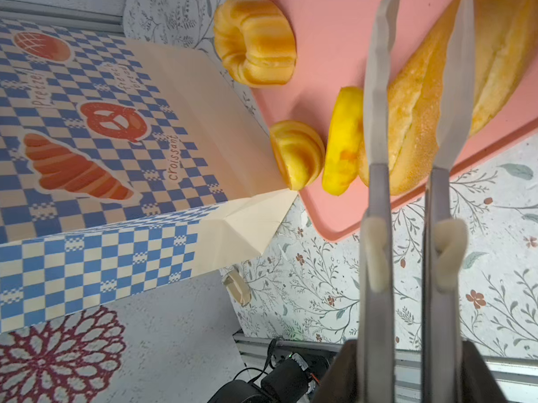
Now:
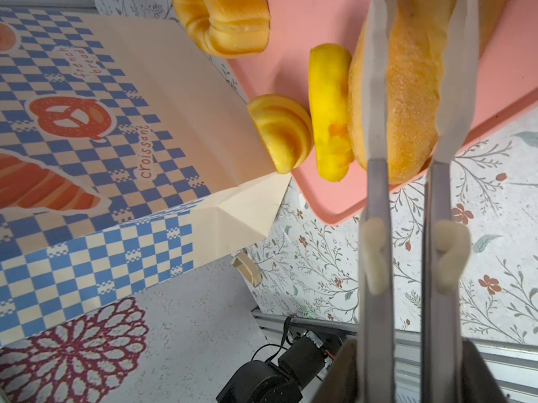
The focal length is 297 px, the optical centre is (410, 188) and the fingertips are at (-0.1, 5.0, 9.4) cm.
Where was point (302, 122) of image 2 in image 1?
[318, 146]
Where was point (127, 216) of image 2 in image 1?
[154, 210]
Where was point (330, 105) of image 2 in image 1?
[346, 135]
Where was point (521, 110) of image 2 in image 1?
[504, 146]
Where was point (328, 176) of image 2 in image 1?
[331, 190]
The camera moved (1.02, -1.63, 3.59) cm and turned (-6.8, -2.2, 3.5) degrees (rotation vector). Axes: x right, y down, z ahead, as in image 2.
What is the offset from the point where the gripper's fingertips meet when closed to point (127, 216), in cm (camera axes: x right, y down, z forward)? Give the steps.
Same point in image 1: (154, 210)
Lens distortion: small
Without the rotation = (154, 210) rotated by (6.8, 2.2, -3.5) degrees = (175, 189)
Parallax in x = 175 - 127 = 48 px
Pixels from centre = 175 - 410 = -235 px
Depth = (focal length * move right - pixels from centre * move ahead) / parallax = (297 * 1.02 - (-235) * 3.59) / 48 = (302.94 - (-843.65)) / 48 = 1146.59 / 48 = 23.9 cm
Right of the camera ≈ -22.9 cm
Down from the camera ≈ 2.1 cm
From the fingertips = (right, down, depth) - fingertips = (-22.9, 2.1, 23.9) - (-0.1, 5.0, 9.4) = (-22.8, -2.9, 14.5) cm
Between the fingers? no
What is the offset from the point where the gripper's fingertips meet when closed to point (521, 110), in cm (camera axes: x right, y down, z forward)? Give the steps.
Same point in image 1: (504, 146)
Lens distortion: small
Without the rotation = (504, 146) rotated by (6.8, 2.2, -3.5) degrees = (515, 102)
Parallax in y = 102 - 110 = -8 px, too small to triangulate
Depth ≈ 17.0 cm
Right of the camera ≈ 6.3 cm
Down from the camera ≈ -4.2 cm
From the fingertips = (right, down, depth) - fingertips = (6.3, -4.2, 17.0) - (-0.1, 5.0, 9.4) = (6.4, -9.2, 7.6) cm
Between the fingers? no
